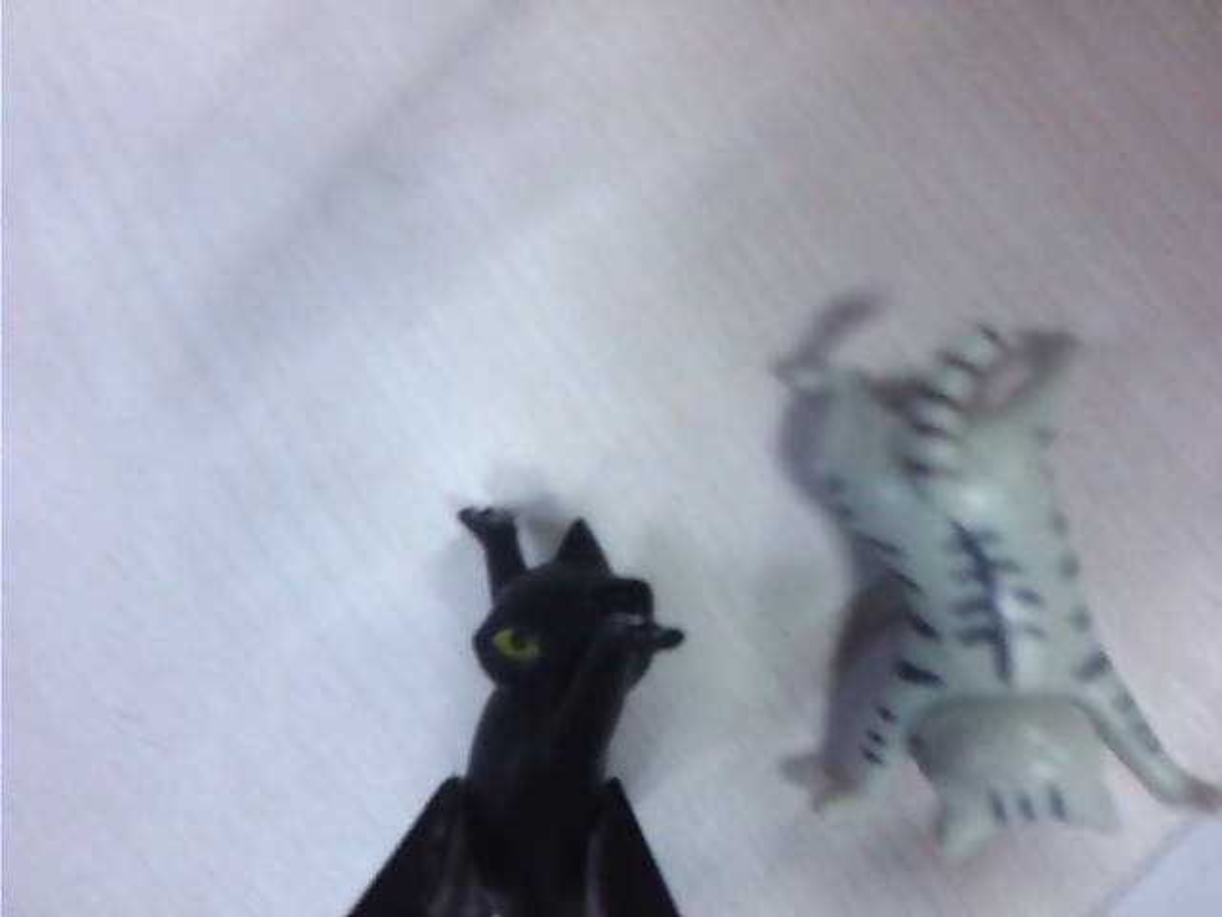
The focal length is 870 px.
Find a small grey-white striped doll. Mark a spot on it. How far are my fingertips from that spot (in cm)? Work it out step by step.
Where the fingertips would meet: at (540, 794), depth ≈ 9.6 cm
Small grey-white striped doll: at (1003, 696), depth ≈ 9.6 cm
Ahead = object depth - fingertip depth = 9.6 - 9.6 = 0.0 cm
Right of the fingertips ≈ 5.1 cm
Down from the fingertips ≈ -1.1 cm
Distance = sqrt(ahead^2 + right^2 + down^2) = sqrt(0.0^2 + 5.1^2 + (-1.1)^2) = 5.2 cm
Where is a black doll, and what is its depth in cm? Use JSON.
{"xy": [531, 835], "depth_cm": 8.4}
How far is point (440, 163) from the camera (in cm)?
11.3
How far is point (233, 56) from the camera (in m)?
0.12
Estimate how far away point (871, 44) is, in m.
0.10
